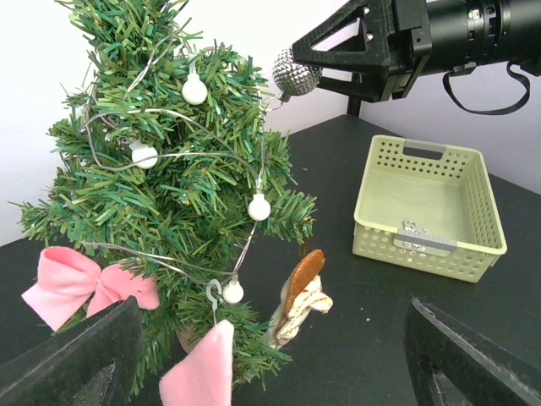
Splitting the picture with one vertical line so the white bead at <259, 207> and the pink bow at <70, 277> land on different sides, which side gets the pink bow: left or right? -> left
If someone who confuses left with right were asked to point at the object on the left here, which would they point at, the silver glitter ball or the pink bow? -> the silver glitter ball
